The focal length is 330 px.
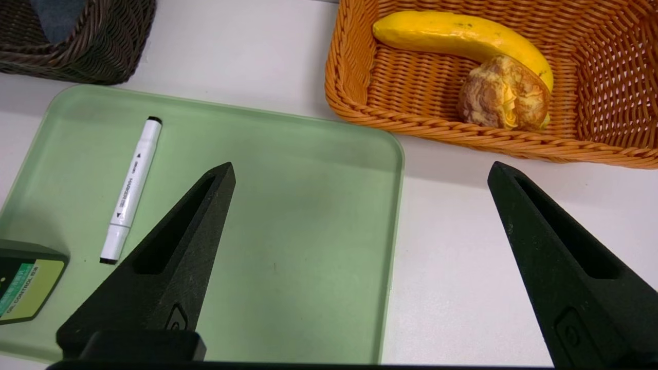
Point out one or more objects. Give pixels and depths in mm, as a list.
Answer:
- yellow banana [462,35]: 337 mm
- crusty bread roll [501,92]: 284 mm

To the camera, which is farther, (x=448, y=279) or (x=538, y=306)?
(x=448, y=279)

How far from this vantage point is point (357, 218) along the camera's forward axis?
1.093 ft

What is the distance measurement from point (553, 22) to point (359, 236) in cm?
30.3

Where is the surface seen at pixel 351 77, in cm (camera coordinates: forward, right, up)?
(31.6, 1.9, 10.4)

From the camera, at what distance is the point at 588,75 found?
35.0cm

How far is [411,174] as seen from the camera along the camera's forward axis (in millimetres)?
351

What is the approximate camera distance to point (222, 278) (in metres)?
0.316

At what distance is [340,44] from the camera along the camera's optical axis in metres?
0.290

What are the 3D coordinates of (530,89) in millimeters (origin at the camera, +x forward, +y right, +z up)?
(279, 167, 82)

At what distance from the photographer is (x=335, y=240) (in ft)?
1.072

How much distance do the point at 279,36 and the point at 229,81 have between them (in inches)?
3.30

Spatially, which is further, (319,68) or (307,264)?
(319,68)

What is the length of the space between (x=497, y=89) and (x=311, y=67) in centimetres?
20.3

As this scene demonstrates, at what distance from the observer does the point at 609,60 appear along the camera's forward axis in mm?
336

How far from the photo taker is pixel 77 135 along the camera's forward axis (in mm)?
356

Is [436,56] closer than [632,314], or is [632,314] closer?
[632,314]

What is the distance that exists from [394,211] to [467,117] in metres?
0.114
